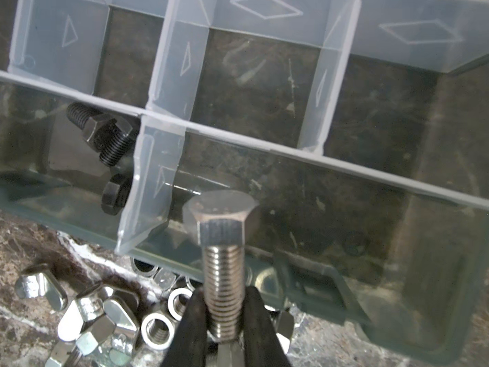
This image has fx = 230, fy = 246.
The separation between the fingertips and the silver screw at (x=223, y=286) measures 2.1 centimetres.
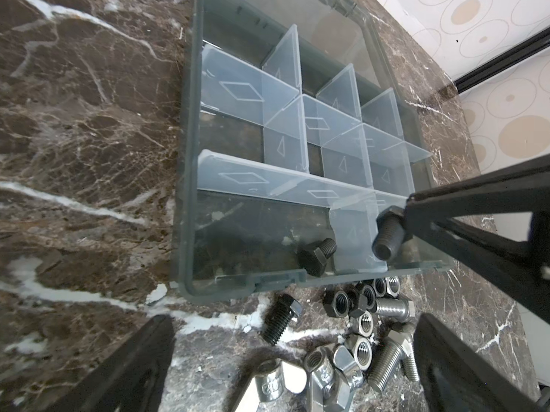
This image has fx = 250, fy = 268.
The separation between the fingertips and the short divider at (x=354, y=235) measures 14.1 centimetres.
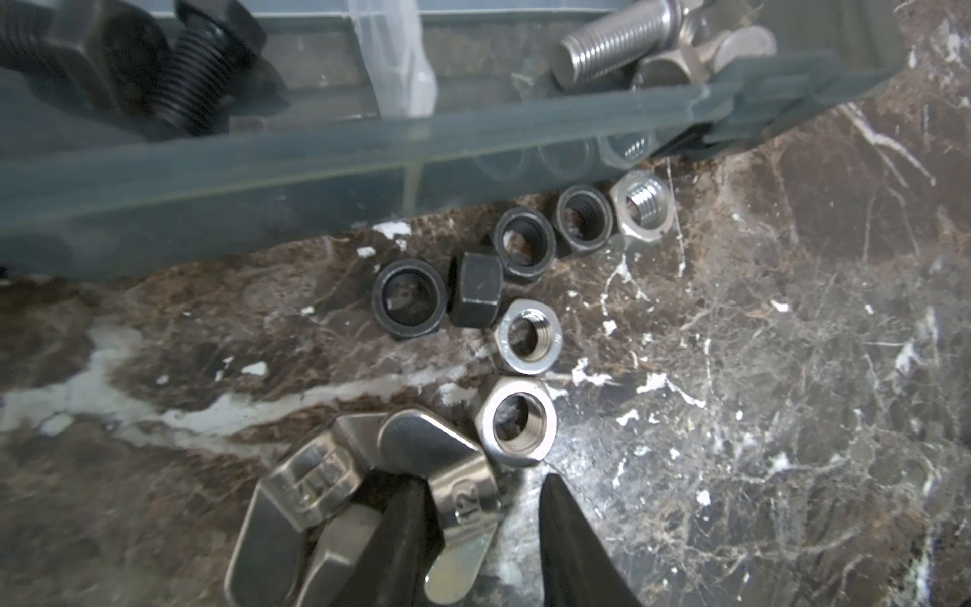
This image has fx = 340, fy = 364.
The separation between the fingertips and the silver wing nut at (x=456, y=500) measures 1.0 centimetres.
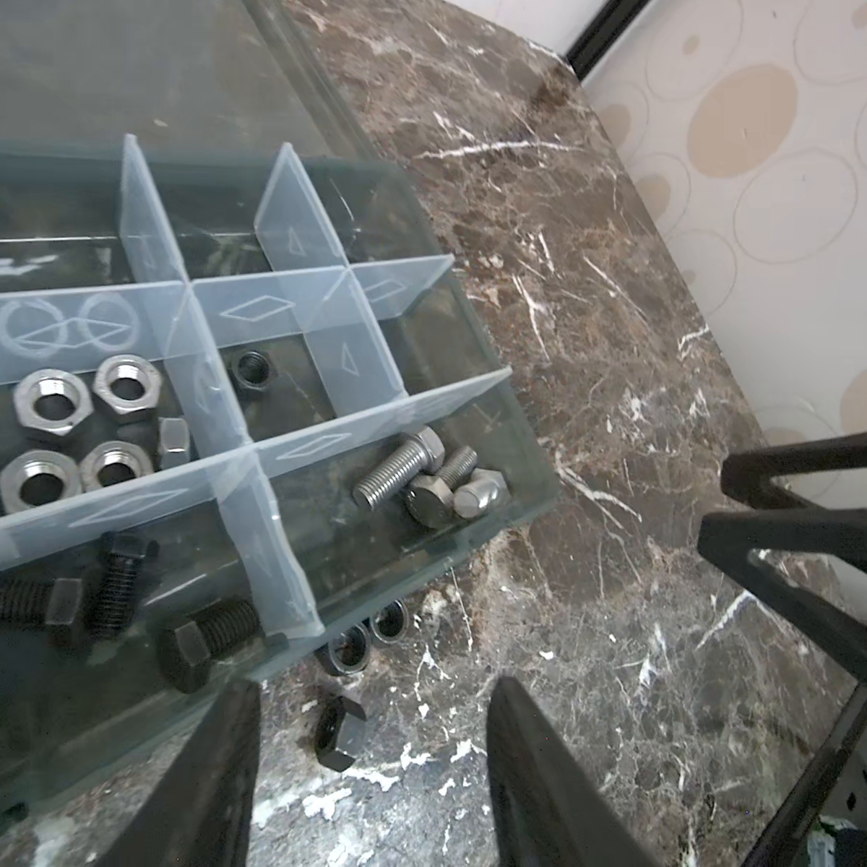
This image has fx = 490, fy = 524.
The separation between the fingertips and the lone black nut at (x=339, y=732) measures 10.3 centimetres.
